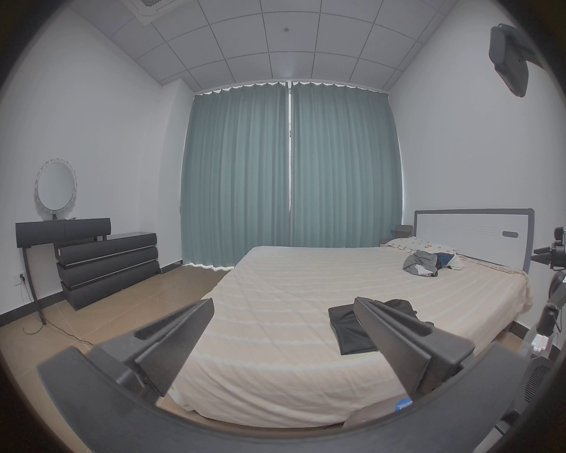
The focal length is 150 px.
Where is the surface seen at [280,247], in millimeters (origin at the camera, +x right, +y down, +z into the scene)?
(-16, 230, 1682)

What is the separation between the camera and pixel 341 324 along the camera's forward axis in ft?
1.296

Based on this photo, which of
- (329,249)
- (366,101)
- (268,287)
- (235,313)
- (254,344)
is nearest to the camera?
(254,344)

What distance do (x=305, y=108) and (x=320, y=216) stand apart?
1592 millimetres

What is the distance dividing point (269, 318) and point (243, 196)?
178.4cm

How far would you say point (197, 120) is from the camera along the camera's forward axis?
6.488 feet

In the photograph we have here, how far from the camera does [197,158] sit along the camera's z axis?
79.47 inches

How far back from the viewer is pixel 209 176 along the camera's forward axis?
202.7cm

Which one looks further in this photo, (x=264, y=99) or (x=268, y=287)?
(x=264, y=99)

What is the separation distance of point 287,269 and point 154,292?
138.8 cm

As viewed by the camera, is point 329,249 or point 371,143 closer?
point 329,249

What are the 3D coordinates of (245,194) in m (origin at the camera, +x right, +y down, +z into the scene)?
(-0.493, -0.427, 2.014)

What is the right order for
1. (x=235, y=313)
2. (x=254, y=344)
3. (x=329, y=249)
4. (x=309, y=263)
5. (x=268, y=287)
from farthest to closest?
(x=329, y=249), (x=309, y=263), (x=268, y=287), (x=235, y=313), (x=254, y=344)

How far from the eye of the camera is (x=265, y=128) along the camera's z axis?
1.936 meters

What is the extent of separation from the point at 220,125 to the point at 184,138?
24.64 inches

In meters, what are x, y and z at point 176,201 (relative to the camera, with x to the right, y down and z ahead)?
(-1.551, -0.363, 1.976)

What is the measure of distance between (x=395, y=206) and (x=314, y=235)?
1.303 metres

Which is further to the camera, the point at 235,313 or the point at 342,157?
the point at 342,157

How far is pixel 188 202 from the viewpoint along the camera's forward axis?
2.063 meters

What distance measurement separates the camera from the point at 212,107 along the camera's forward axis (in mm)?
1952

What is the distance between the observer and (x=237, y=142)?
6.463 feet

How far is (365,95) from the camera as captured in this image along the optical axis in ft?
5.896

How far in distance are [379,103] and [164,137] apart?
3.262 m
